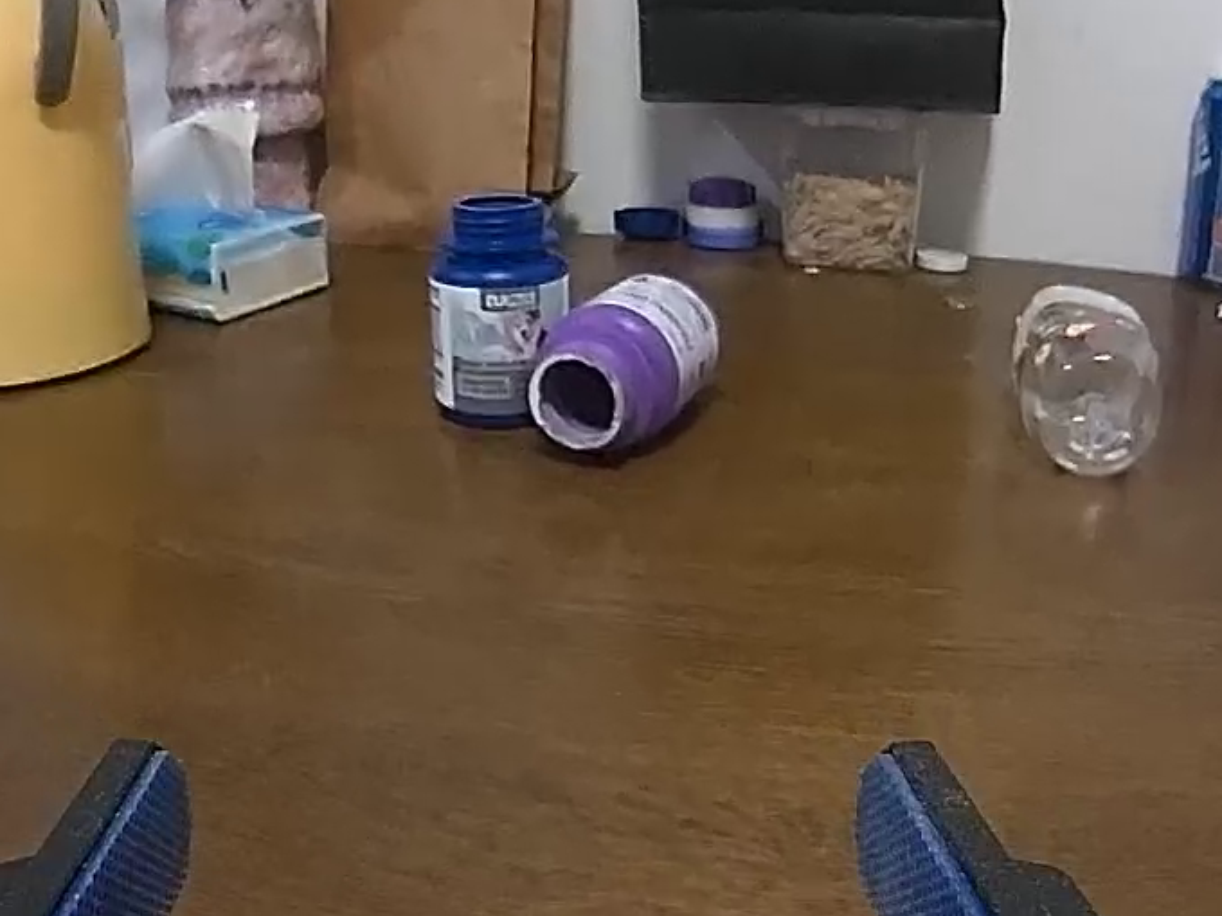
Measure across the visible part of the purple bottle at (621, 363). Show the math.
Physical span ≈ 6.1 cm
Edge pixels: (571, 313), (675, 417)
Span in the image = √((675 − 571)² + (417 − 313)²) = 147 px
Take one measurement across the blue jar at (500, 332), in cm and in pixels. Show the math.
Physical span ≈ 10.3 cm
Edge pixels: (500, 195), (500, 425)
Span in the image = 425 − 195 = 230 px
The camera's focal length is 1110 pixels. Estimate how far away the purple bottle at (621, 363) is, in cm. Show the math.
Depth = focal length × physical span / span in the image = 1110 × 6.1 / 147 = 46.1 cm
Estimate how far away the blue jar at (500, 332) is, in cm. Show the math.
Depth = focal length × physical span / span in the image = 1110 × 10.3 / 230 = 49.7 cm
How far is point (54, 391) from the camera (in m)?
0.577
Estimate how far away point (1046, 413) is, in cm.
44.7
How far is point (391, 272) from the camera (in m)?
0.794
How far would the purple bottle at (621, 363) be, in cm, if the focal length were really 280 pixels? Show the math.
Depth = focal length × physical span / span in the image = 280 × 6.1 / 147 = 11.6 cm
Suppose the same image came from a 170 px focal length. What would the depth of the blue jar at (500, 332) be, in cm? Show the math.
Depth = focal length × physical span / span in the image = 170 × 10.3 / 230 = 7.6 cm
